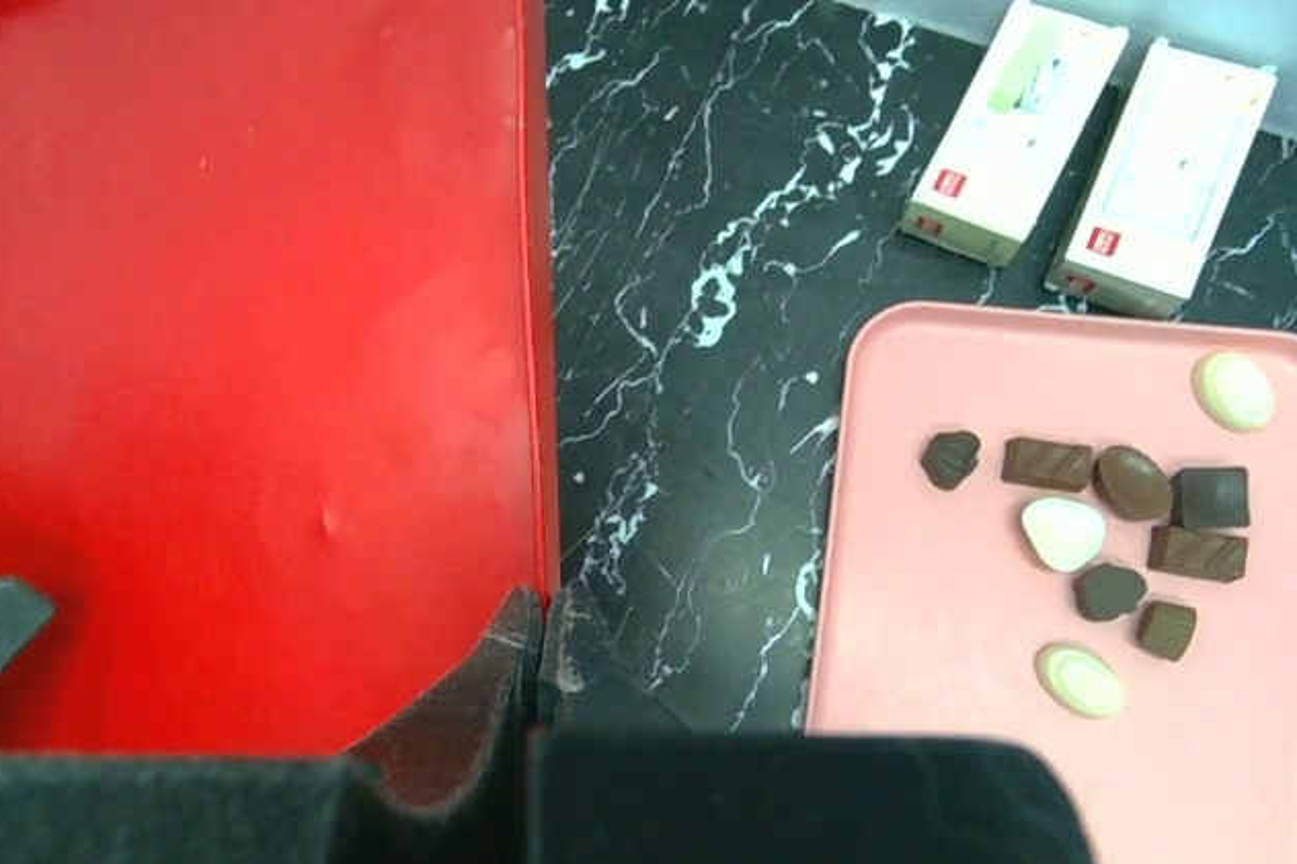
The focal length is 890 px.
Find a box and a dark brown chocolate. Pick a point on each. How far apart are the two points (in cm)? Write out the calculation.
Box: at (994, 169), depth ≈ 40.6 cm
Dark brown chocolate: at (1189, 553), depth ≈ 38.6 cm
Difference in the image plane ≈ 19.1 cm
Depth difference = 40.6 - 38.6 = 2.0 cm
Total distance = sqrt(difference in the image plane^2 + depth difference^2) = sqrt(19.1^2 + 2.0^2) = 19.2 cm
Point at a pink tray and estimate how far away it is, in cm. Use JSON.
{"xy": [1199, 778], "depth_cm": 38.5}
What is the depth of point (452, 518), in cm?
17.0
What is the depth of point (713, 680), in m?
0.429
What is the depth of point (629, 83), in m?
0.481
